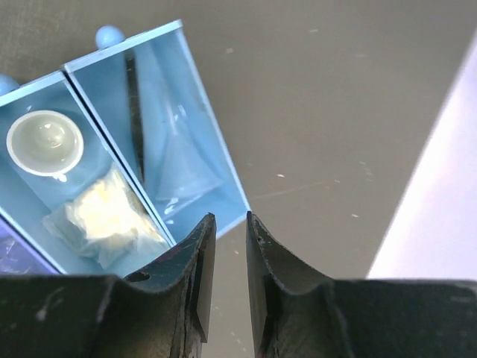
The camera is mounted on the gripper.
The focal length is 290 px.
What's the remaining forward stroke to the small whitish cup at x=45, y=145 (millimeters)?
~84mm
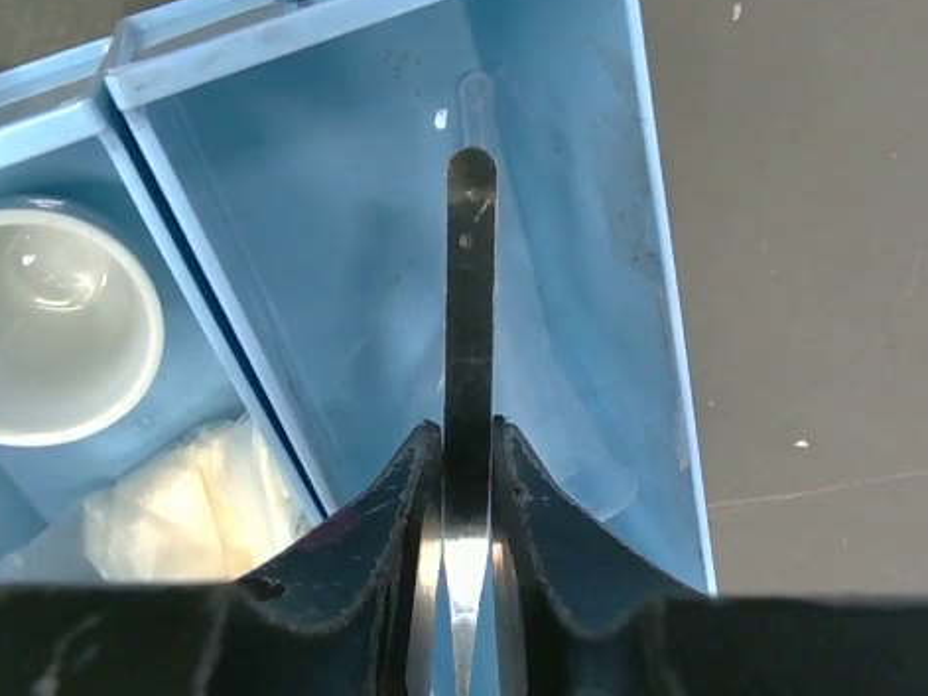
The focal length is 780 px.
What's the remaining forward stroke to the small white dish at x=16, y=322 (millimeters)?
~24mm
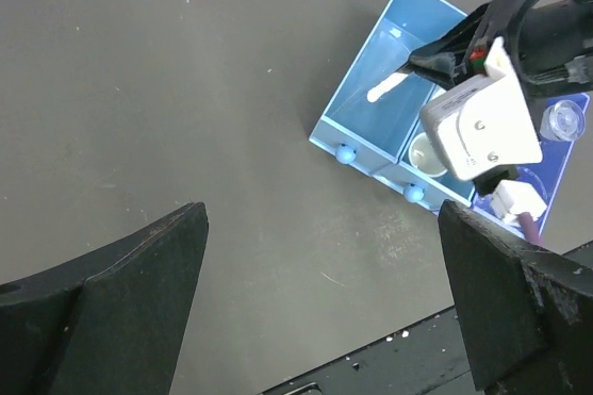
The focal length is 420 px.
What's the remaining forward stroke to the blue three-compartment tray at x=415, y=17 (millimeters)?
~306mm
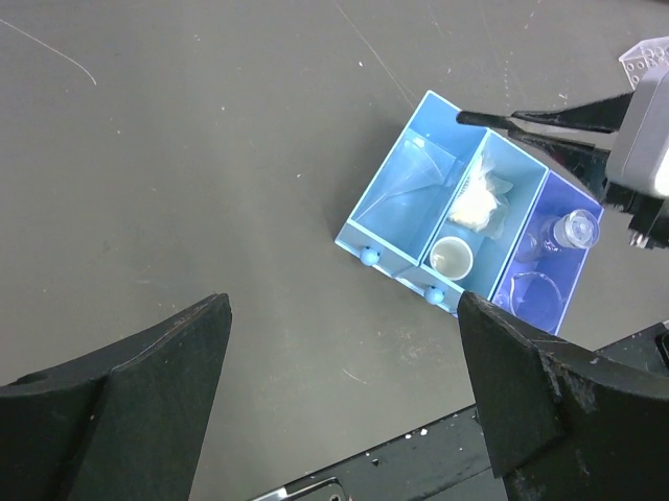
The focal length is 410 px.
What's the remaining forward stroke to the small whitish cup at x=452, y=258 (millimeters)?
~191mm
